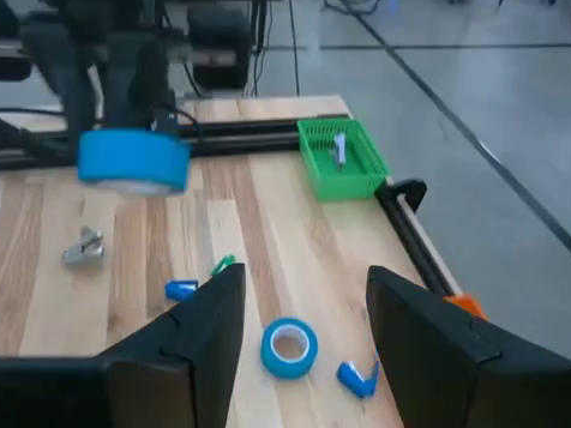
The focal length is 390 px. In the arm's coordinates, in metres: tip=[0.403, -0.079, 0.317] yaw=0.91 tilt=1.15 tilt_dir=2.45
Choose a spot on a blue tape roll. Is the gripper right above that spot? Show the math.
Blue tape roll: pixel (287, 368)
Where the gripper would land: below the picture
Offset right in the picture ≈ 0.034 m
Offset up in the picture ≈ 0.111 m
Picture right, in the arm's axes = (cos(yaw), sin(yaw)) = (cos(0.91), sin(0.91)) = (0.614, 0.790)
Picture up, in the arm's axes = (-sin(yaw), cos(yaw)) = (-0.790, 0.614)
Move = offset right × picture right + offset up × picture up = 0.034 × (0.614, 0.790) + 0.111 × (-0.790, 0.614) = (-0.067, 0.095) m
Target = tip + move = (0.403, -0.079) + (-0.067, 0.095) = (0.336, 0.016) m
Distance to move = √((-0.067)² + 0.095²) = 0.116 m
Lined up (within 0.02 m)? 0.116 ≥ 0.02, so no
